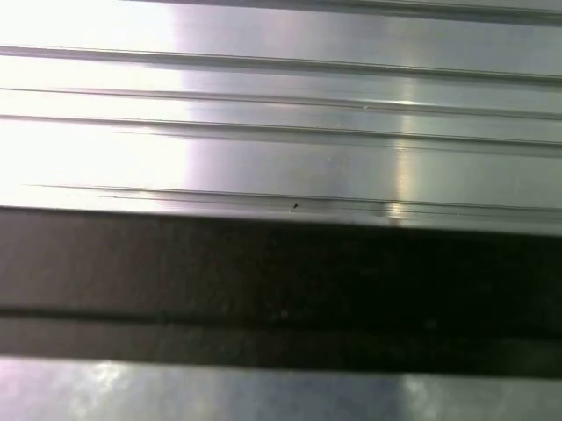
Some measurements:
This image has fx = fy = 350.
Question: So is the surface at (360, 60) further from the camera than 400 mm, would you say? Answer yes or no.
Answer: no

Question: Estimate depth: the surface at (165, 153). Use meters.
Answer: 0.191 m

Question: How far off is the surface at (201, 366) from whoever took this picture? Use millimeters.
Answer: 180 mm

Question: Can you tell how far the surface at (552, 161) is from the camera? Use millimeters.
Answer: 193 mm

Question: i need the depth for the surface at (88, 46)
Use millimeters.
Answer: 187 mm

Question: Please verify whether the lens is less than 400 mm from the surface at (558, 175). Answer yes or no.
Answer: yes

